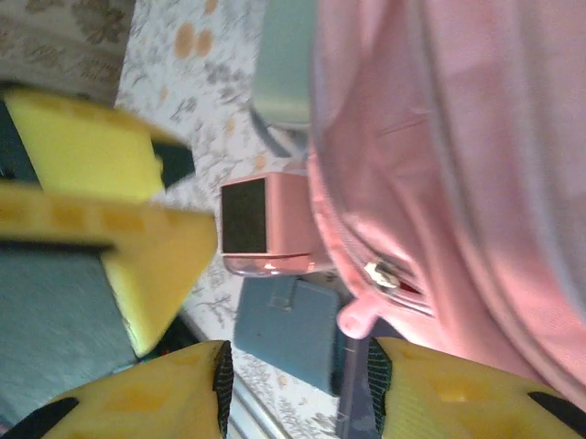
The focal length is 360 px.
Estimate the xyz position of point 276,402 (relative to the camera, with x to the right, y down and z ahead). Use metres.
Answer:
(-0.016, 0.162, 0.313)

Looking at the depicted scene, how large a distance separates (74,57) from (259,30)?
0.351 metres

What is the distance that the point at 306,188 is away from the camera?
0.736ft

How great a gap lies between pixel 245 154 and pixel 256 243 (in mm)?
146

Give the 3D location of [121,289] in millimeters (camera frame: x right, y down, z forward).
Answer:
(-40, 16, 81)

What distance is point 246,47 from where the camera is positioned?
0.335 meters

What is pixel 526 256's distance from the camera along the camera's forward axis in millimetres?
119

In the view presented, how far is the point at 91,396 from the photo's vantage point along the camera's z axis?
0.063 m

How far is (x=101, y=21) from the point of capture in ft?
1.688

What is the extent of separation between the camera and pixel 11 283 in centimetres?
6.9

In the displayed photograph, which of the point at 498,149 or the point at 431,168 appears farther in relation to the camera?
the point at 431,168

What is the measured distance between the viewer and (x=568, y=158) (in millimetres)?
98

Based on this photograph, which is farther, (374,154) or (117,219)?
(374,154)

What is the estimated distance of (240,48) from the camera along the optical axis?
340mm

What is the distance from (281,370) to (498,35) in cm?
28.4

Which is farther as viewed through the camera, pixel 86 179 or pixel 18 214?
pixel 86 179

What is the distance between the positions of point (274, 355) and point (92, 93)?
1.648ft

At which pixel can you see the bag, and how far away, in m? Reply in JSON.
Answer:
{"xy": [458, 165], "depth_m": 0.132}
